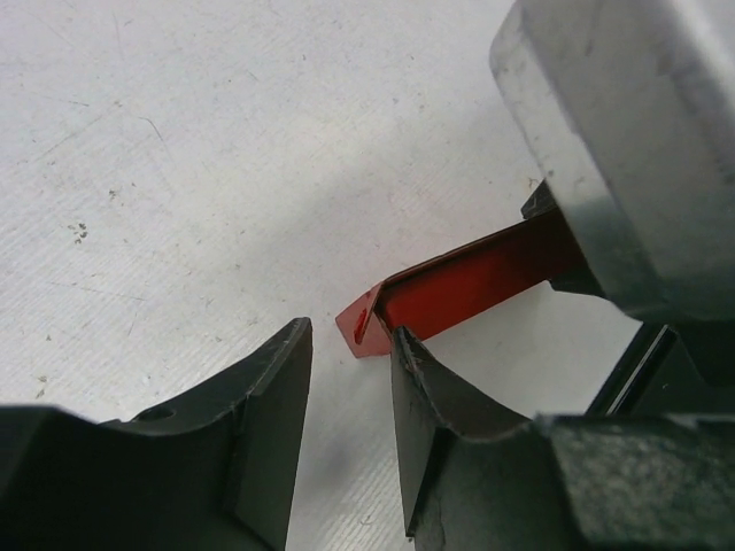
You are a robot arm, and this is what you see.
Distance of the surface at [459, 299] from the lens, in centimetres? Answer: 16.8
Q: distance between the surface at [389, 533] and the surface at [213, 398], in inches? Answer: 6.7
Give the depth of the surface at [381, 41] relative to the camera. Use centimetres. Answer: 30.0
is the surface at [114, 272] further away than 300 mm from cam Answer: No
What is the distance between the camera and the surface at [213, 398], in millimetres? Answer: 83
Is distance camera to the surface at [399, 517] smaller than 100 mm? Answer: No
